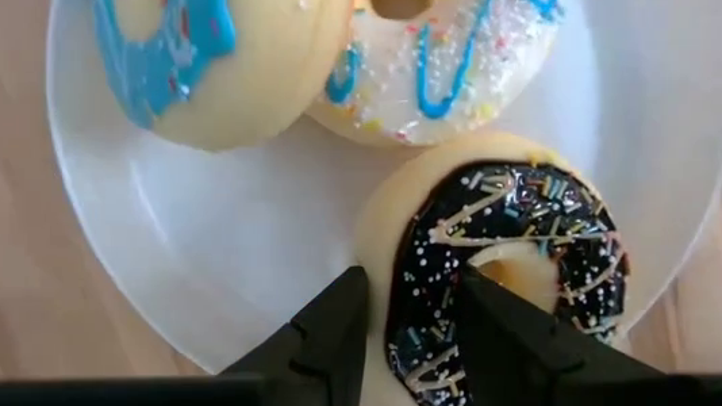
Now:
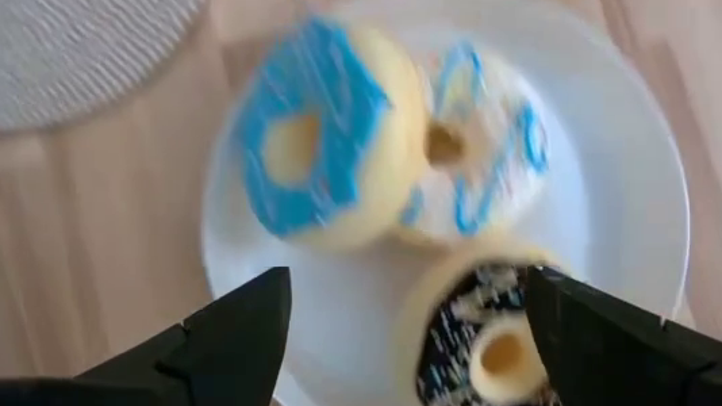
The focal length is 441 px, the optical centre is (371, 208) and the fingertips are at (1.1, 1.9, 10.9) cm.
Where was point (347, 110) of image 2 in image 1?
out of view
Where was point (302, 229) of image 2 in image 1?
[168, 109]
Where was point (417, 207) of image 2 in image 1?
[353, 74]
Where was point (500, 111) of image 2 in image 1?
out of view
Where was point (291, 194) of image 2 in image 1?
[146, 51]
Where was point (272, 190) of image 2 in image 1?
[122, 48]
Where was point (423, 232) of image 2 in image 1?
[365, 113]
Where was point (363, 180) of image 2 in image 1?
out of view
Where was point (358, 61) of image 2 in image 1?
out of view
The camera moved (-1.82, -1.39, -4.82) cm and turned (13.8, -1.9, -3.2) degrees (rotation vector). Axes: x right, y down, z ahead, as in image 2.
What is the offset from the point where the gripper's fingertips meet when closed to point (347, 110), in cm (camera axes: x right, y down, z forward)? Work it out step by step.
Match in image 1: out of view, so can't triangulate
Depth: about 14.7 cm
Right of the camera = (x - centre x) * depth / focal length = (347 - 371) * 14.7 / 441 = -0.8 cm
Down from the camera = (y - centre y) * depth / focal length = (110 - 208) * 14.7 / 441 = -3.3 cm
Offset = (right, down, depth) - fingertips = (-0.8, -3.3, 14.7) - (1.1, 1.9, 10.9) = (-1.9, -5.2, 3.8) cm
Between the fingers? no
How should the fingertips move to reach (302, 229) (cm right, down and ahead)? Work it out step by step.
Match in image 1: (168, 109)
Lens distortion: small
With the camera's turn undone = (168, 109) rotated by (-13.8, 1.9, 3.2) degrees = (193, 207)
Shift in x = 193 - 302 = -109 px
Pixels from centre = 193 - 371 = -178 px
Depth = (focal length * move right - pixels from centre * move ahead) / shift = (441 * (-1.82) - (-178) * (-4.82)) / (-109) = (-802.62 - 857.96) / (-109) = -1660.58 / (-109) = 15.2 cm
Right of the camera = (x - centre x) * depth / focal length = (302 - 371) * 15.2 / 441 = -2.4 cm
Down from the camera = (y - centre y) * depth / focal length = (229 - 208) * 15.2 / 441 = 0.7 cm
Offset = (right, down, depth) - fingertips = (-2.4, 0.7, 15.2) - (1.1, 1.9, 10.9) = (-3.5, -1.2, 4.3) cm
Between the fingers? no
